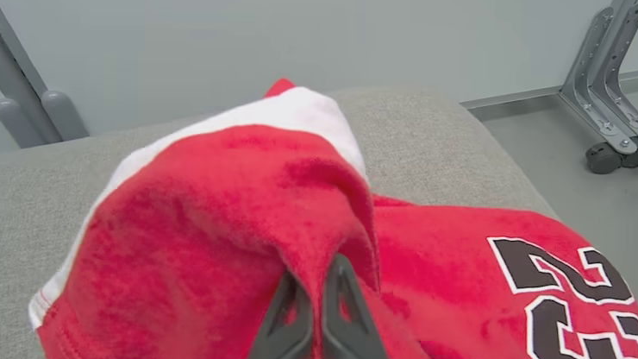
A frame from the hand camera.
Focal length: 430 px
The depth of the spot at pixel x=159, y=3 is 61 cm.
The z-distance from the camera to the spot at pixel x=440, y=12 is 73 cm.
Along the camera's viewing axis, the spot at pixel x=477, y=181 is 33 cm out.
The depth of the spot at pixel x=153, y=49 minus the depth of the spot at pixel x=92, y=184 comes out to 32 cm.
The vector from the spot at pixel x=92, y=184 to the spot at pixel x=440, y=12 has a length of 61 cm.
